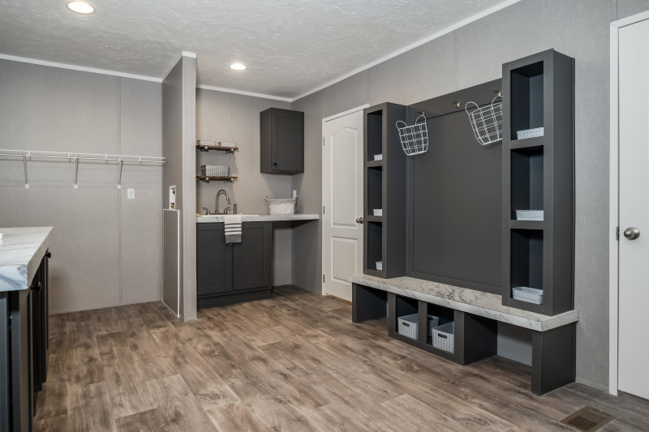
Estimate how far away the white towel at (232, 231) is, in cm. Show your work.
Edge pixels: (232, 214), (234, 243)
Real size ≈ 31.8 cm
Apparent size = √((234 − 232)² + (243 − 214)²) = 29 px
Focal length ≈ 410 px
Distance = focal length × real size ÷ apparent size = 410 × 31.8 ÷ 29 = 449.6 cm
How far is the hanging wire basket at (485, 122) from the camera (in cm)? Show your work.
Edge pixels: (498, 92), (498, 142)
Real size ≈ 37.3 cm
Apparent size = 142 − 92 = 50 px
Distance = focal length × real size ÷ apparent size = 410 × 37.3 ÷ 50 = 305.9 cm
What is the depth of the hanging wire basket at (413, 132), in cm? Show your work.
Edge pixels: (418, 116), (427, 152)
Real size ≈ 32.8 cm
Apparent size = √((427 − 418)² + (152 − 116)²) = 37 px
Distance = focal length × real size ÷ apparent size = 410 × 32.8 ÷ 37 = 363.5 cm
